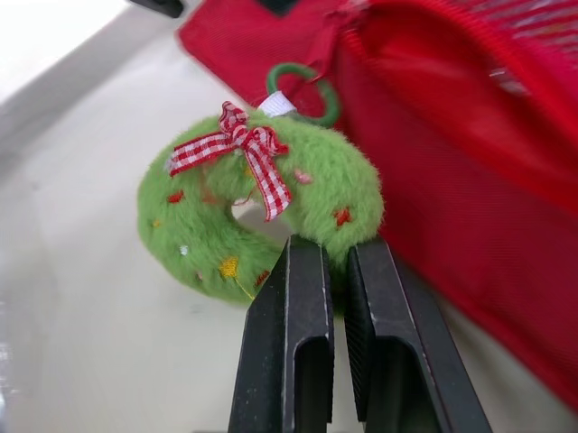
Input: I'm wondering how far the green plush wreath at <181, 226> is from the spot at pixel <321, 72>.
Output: The spot at pixel <321, 72> and the green plush wreath at <181, 226> sit about 6.3cm from each other.
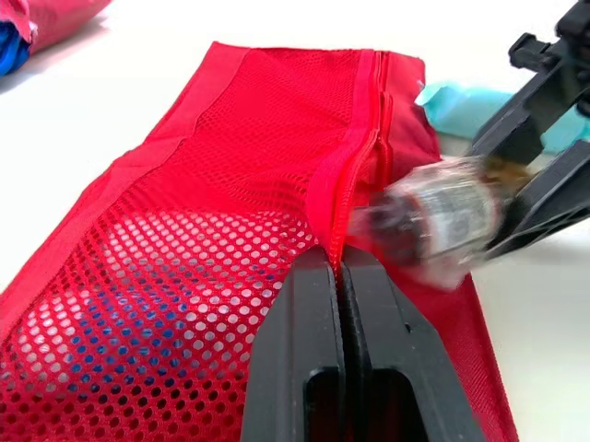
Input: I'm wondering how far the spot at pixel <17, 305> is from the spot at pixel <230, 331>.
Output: The spot at pixel <230, 331> and the spot at pixel <17, 305> sit about 7.1cm from each other.
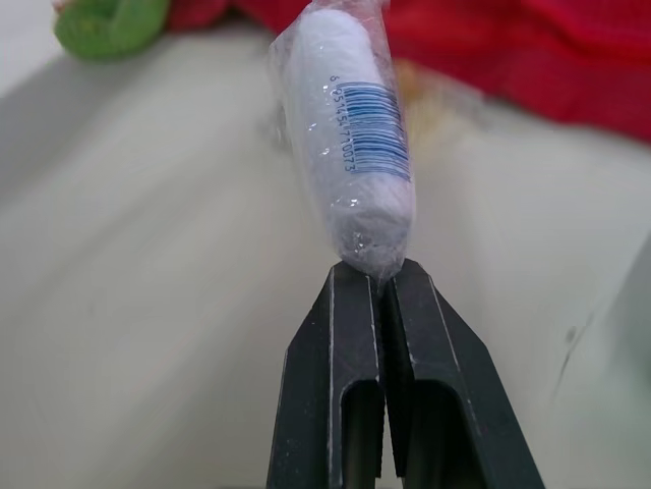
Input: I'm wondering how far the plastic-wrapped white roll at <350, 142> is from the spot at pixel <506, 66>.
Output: The spot at pixel <506, 66> and the plastic-wrapped white roll at <350, 142> sit about 13.7cm from each other.
